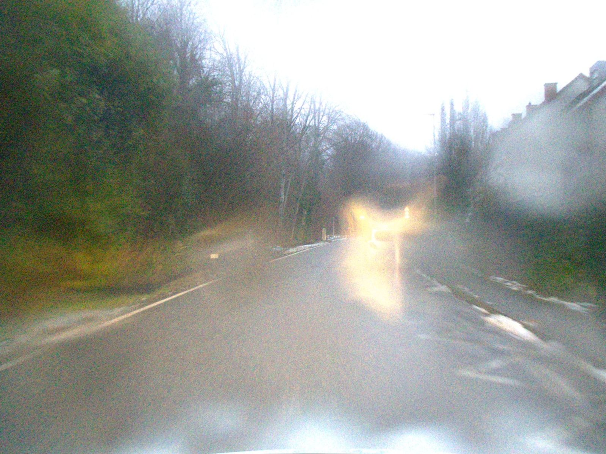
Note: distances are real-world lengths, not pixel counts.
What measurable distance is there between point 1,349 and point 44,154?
4.46m

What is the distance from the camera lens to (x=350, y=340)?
8.26 metres

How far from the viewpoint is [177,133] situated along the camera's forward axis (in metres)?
20.2

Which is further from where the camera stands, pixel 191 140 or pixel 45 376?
pixel 191 140

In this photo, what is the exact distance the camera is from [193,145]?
24146 millimetres

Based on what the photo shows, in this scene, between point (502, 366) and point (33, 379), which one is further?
point (502, 366)

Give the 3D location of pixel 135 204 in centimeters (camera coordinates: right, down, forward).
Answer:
(-461, -59, 1693)

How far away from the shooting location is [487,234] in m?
18.2

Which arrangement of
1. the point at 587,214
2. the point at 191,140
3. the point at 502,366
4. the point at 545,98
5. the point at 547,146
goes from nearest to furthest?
the point at 502,366
the point at 587,214
the point at 191,140
the point at 547,146
the point at 545,98

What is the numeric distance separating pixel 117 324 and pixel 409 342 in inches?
185

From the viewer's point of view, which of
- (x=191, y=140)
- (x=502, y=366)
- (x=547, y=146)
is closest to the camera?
(x=502, y=366)

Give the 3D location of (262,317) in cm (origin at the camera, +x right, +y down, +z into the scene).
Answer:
(-70, 148, 1047)

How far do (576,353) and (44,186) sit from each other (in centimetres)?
902

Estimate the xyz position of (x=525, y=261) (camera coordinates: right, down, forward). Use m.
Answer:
(4.91, 0.73, 13.44)

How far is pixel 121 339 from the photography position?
27.5 ft

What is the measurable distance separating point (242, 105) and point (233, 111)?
0.43 metres

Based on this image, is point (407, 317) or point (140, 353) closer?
point (140, 353)

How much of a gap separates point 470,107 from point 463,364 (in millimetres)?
28842

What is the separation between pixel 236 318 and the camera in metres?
10.2

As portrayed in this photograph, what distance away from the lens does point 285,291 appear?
46.8 ft

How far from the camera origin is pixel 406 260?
22184mm

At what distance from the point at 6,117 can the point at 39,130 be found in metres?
0.76

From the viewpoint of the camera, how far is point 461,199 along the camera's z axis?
3372 centimetres
